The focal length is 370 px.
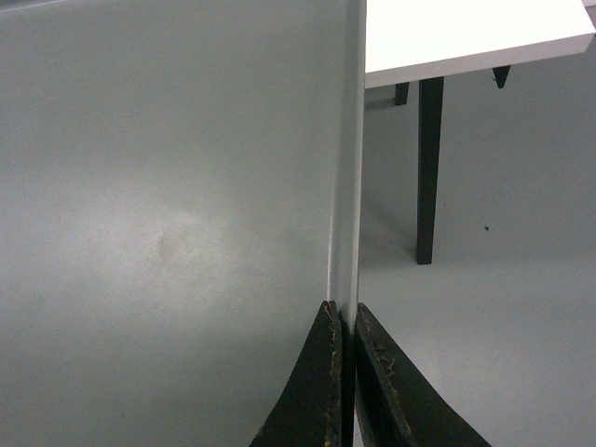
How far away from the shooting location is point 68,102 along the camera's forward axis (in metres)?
0.155

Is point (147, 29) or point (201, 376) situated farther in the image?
point (147, 29)

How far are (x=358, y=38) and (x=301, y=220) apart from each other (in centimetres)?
7.3

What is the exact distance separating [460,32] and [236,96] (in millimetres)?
332

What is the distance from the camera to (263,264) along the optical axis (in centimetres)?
11.3

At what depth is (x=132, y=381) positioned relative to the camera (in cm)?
11.2

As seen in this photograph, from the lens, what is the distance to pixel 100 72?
0.516 feet

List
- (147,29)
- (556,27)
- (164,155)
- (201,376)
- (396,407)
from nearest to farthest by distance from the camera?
1. (396,407)
2. (201,376)
3. (164,155)
4. (147,29)
5. (556,27)

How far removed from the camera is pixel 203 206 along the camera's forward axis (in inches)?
4.84

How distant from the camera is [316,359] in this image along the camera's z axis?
7.6 centimetres

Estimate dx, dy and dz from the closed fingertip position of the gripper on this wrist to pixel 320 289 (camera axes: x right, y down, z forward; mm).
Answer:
(-4, -6, 7)

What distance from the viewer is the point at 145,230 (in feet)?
0.409

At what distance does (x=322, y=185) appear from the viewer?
117 mm

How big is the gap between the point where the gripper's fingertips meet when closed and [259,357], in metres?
0.026

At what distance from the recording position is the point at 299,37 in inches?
5.65

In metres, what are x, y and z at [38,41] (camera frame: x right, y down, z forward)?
(-0.123, -0.088, 0.172)

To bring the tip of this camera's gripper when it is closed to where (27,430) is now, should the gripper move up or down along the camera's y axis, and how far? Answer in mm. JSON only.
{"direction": "down", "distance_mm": 40}

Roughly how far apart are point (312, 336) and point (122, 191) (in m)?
0.090

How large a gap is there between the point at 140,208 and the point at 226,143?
3.7 centimetres

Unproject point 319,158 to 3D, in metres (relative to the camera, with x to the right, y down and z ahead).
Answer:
(0.005, -0.023, 0.120)

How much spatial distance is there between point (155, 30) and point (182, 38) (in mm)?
16

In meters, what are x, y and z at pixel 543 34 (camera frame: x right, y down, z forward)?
(0.224, -0.185, 0.350)

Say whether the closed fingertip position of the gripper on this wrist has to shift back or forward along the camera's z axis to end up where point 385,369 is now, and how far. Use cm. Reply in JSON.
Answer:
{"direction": "back", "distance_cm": 2.8}

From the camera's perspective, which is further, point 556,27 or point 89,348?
point 556,27

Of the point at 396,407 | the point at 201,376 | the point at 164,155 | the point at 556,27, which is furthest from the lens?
the point at 556,27

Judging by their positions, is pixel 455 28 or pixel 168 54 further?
pixel 455 28

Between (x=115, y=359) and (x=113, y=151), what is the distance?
74 mm
